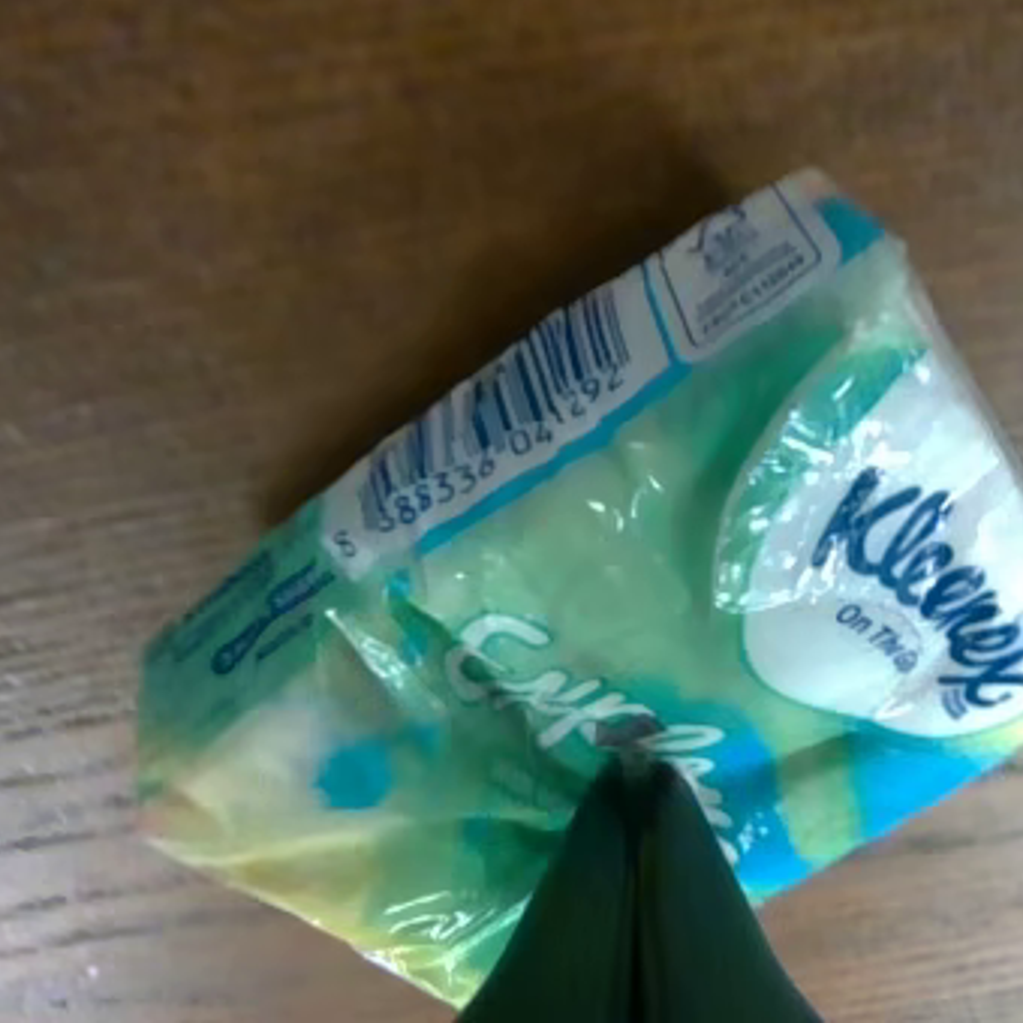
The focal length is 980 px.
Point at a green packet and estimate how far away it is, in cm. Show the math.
Pixel: (687, 555)
Opposite edges: (222, 877), (986, 409)
Apparent span = sqrt((986 - 222)**2 + (877 - 409)**2) = 896 px
True span ~ 7.4 cm
Depth = focal length * true span / apparent span = 980 * 7.4 / 896 = 8.1 cm
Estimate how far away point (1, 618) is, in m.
0.101
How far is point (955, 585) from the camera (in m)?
0.077
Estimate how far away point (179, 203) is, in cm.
8.9
